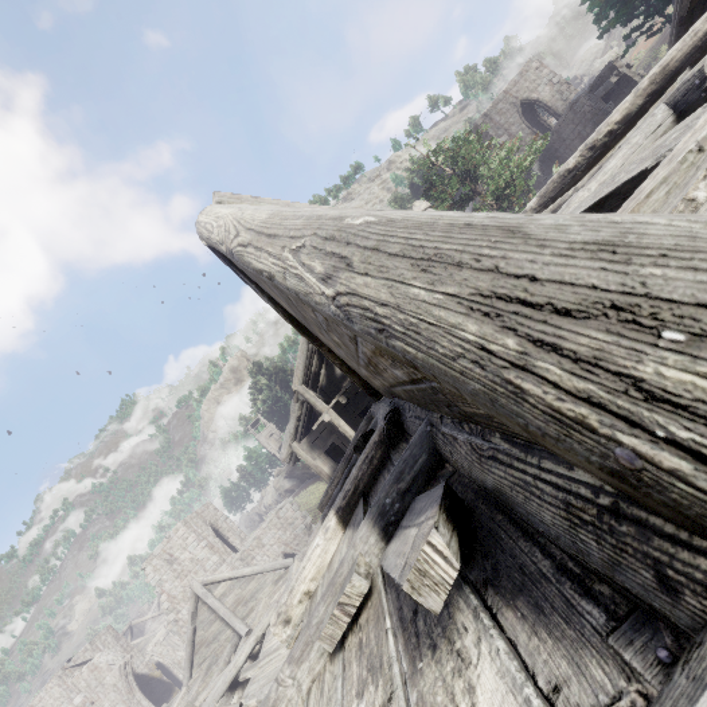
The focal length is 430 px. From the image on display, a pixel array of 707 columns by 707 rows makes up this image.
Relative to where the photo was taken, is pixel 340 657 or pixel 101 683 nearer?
pixel 340 657

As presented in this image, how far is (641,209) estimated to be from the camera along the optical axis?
2.51m

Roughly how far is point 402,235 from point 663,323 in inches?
27.6

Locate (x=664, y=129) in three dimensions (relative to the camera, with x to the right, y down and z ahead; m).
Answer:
(3.31, -2.37, 4.91)

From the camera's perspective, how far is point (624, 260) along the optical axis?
630 millimetres

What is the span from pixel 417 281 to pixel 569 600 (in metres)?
0.81

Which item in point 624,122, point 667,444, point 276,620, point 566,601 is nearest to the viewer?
point 667,444

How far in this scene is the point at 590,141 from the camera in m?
8.03

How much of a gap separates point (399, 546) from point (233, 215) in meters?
2.59

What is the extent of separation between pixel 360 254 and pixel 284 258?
71 centimetres

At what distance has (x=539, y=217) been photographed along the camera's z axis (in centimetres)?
85

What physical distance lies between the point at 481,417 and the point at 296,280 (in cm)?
92

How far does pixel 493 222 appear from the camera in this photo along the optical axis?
3.05ft

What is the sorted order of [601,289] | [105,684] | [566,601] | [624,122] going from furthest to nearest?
1. [105,684]
2. [624,122]
3. [566,601]
4. [601,289]

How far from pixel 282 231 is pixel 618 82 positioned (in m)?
33.0

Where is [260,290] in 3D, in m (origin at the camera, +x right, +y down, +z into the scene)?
(-1.25, -0.82, 5.74)

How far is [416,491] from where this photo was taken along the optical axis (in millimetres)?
2513

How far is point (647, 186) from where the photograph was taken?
2.75 m

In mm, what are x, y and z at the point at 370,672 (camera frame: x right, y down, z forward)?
(69, 1336, 1716)

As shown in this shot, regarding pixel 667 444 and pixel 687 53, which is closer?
pixel 667 444

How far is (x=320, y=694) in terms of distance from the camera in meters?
2.14

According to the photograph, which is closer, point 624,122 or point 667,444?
point 667,444

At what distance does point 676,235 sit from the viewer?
61 centimetres
